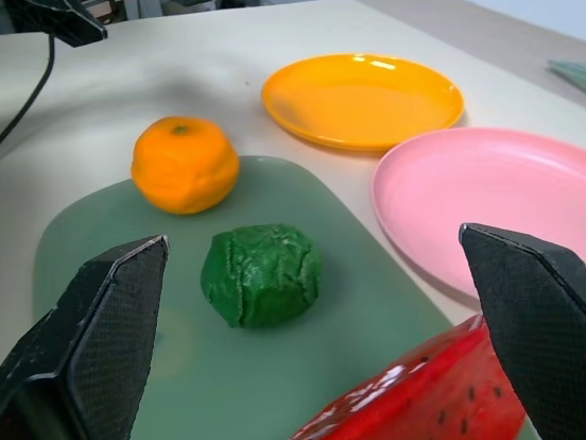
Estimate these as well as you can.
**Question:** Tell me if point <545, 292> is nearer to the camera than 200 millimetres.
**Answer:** yes

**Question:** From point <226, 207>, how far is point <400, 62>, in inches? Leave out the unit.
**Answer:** 11.8

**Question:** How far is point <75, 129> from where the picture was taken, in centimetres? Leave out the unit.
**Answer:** 39.5

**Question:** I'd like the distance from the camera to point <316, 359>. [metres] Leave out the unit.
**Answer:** 0.225

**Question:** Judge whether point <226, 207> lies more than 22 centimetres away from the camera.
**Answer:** yes

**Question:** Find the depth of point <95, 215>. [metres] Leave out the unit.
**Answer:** 0.303

